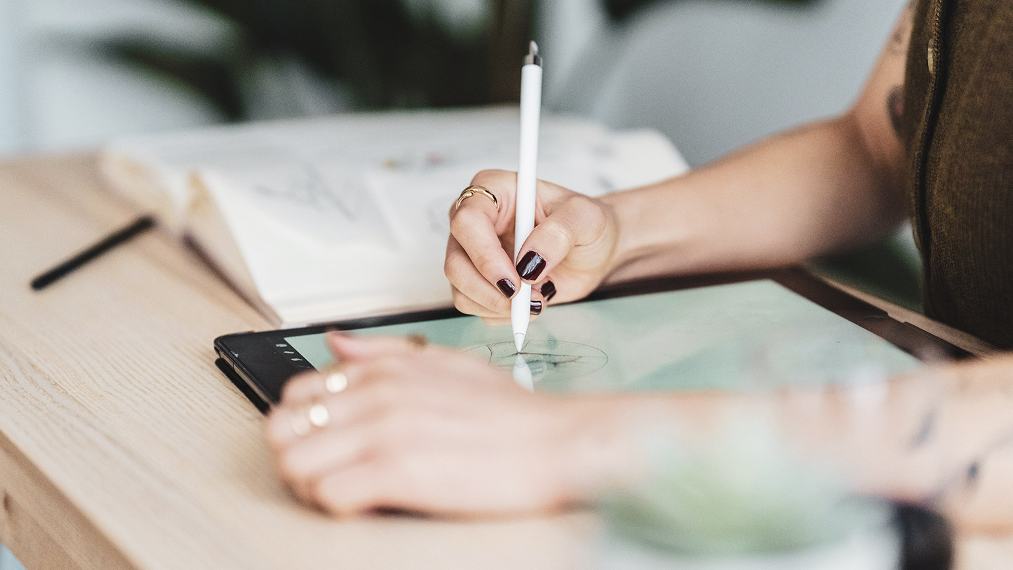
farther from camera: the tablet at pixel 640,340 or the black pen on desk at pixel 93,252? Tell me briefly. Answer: Farther: the black pen on desk
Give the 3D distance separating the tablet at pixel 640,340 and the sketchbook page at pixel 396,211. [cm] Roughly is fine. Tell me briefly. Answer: About 19cm.
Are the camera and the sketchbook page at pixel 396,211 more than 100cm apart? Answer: No
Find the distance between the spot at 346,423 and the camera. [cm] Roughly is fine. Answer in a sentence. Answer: Its depth is about 43cm.
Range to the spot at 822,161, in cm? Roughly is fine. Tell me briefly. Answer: 69cm.
